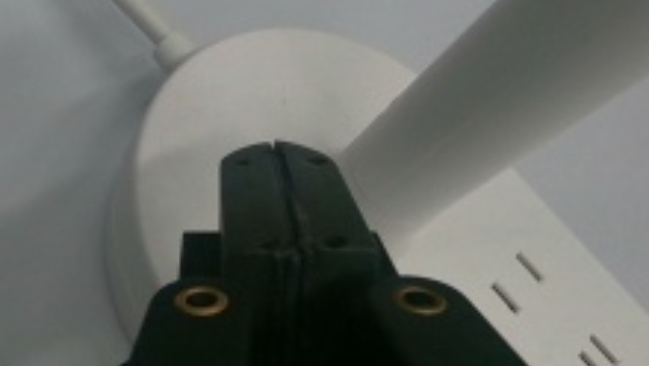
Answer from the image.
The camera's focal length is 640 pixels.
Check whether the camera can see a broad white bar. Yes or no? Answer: Yes.
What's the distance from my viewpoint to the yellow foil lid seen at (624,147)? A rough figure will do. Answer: I can't tell, because I don't see any yellow foil lid.
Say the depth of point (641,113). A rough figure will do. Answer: Point (641,113) sits about 28 cm away.
